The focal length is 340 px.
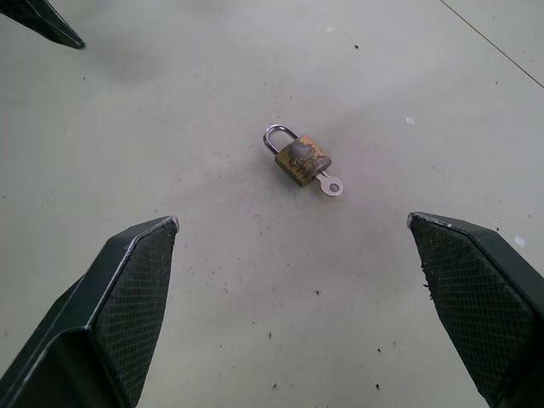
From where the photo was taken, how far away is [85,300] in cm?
6.0

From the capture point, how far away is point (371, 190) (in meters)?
0.19

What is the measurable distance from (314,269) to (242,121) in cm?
10.3

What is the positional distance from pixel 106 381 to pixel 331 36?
251 millimetres

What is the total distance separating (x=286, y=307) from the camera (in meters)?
0.16

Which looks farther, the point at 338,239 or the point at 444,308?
the point at 338,239

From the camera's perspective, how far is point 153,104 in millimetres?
218

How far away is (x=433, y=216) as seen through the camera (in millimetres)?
97

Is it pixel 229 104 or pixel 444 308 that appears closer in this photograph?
pixel 444 308

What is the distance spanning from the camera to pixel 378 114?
21.0 centimetres

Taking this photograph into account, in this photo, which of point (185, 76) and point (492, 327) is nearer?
point (492, 327)

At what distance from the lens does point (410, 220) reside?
4.22 inches

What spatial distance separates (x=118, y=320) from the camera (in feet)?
0.21

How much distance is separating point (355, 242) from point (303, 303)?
0.04m

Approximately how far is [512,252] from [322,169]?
124 millimetres

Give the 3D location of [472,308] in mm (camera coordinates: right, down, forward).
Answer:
(45, 23, 72)

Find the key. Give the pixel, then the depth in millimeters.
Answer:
(330, 184), 188 millimeters

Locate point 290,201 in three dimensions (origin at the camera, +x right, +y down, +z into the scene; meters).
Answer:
(0.013, -0.002, 0.186)
